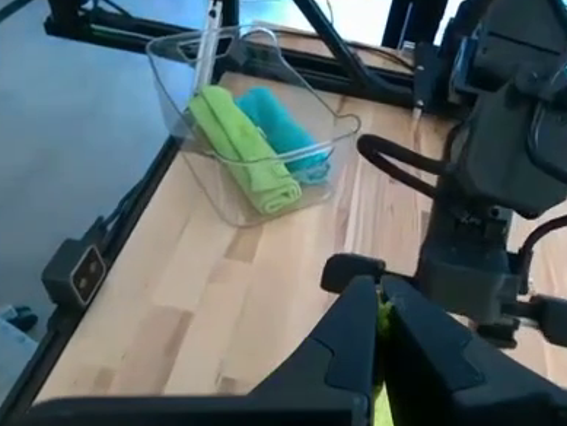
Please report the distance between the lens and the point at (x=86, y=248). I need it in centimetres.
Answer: 43.8
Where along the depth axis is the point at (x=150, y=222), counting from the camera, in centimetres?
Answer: 53.5
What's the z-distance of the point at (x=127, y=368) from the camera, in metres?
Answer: 0.420
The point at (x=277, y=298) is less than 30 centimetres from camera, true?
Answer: no
